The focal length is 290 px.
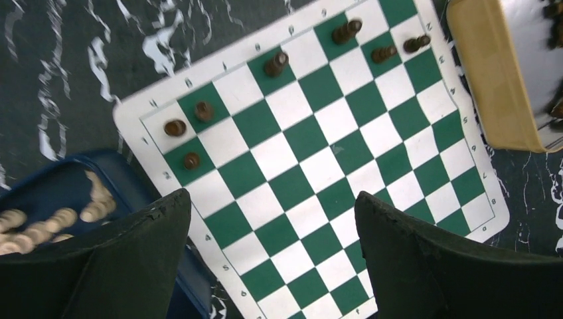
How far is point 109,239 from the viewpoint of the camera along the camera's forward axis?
0.266 ft

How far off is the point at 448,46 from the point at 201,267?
1.145 ft

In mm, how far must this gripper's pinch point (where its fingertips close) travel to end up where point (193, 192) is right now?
152

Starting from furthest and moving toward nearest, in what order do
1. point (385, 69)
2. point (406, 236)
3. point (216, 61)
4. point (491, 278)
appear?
point (385, 69) > point (216, 61) > point (406, 236) > point (491, 278)

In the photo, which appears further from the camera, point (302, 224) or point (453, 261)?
point (302, 224)

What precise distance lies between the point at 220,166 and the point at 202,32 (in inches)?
4.93

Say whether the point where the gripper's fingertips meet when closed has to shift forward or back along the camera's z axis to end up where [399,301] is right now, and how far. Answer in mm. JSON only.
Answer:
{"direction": "back", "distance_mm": 54}

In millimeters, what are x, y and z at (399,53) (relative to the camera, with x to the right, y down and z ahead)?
(128, -113, 297)

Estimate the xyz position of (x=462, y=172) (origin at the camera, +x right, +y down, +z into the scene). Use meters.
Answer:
(0.217, 0.012, 0.331)

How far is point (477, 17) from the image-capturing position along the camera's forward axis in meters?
0.274

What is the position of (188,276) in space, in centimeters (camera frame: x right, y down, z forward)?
(-7.7, 9.9, 24.8)

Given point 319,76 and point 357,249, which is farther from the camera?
point 357,249

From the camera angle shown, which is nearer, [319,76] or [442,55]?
[319,76]

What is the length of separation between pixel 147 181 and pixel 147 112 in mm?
64

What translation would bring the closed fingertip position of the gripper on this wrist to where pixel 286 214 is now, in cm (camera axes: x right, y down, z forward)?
(1.3, 3.6, 14.9)

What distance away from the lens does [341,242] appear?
0.315 m

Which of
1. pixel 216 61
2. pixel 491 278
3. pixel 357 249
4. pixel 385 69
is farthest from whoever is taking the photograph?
pixel 357 249

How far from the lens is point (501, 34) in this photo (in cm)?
26.1

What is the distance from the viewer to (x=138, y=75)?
0.257 metres

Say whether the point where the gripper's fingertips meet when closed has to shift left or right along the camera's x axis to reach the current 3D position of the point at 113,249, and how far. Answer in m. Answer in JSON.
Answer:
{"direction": "left", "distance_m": 0.042}

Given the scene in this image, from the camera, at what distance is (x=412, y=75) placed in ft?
0.995

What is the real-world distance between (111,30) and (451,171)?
377 mm

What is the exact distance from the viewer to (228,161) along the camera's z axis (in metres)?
0.281

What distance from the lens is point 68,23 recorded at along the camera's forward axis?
242mm

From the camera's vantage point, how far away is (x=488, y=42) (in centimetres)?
27.5

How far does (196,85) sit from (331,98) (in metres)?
0.132

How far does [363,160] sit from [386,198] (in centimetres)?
5.2
